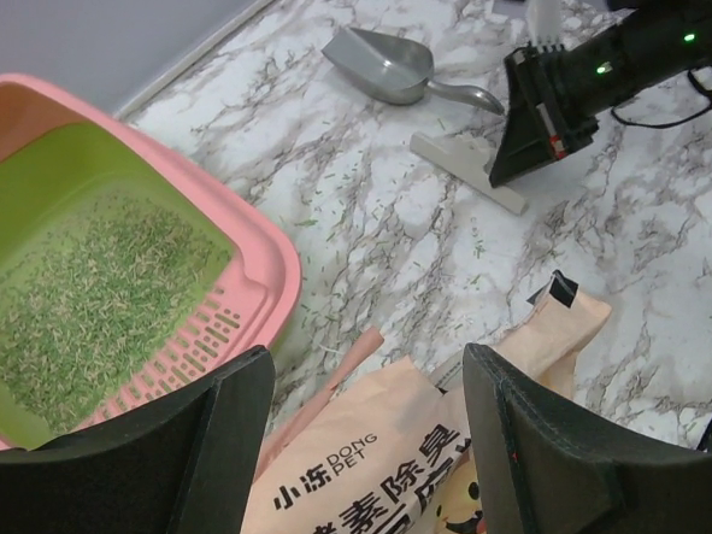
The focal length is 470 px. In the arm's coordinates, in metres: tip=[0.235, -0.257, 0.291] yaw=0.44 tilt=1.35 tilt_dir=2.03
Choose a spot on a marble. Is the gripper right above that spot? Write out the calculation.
Marble: pixel (652, 217)
Where the gripper would land: (395, 439)
Error right in the image ≈ 0.257 m
Error up in the image ≈ 0.237 m
Image right, in the arm's axes = (cos(yaw), sin(yaw)) = (cos(0.44), sin(0.44)) = (0.905, 0.426)
Image up, in the arm's axes = (-sin(yaw), cos(yaw)) = (-0.426, 0.905)
Move = error right × image right + error up × image up = 0.257 × (0.905, 0.426) + 0.237 × (-0.426, 0.905) = (0.132, 0.324) m
Goal = tip + move = (0.235, -0.257) + (0.132, 0.324) = (0.367, 0.067) m
Length of the move = √(0.132² + 0.324²) = 0.350 m
Lined up (within 0.02 m)? 0.350 ≥ 0.02, so no
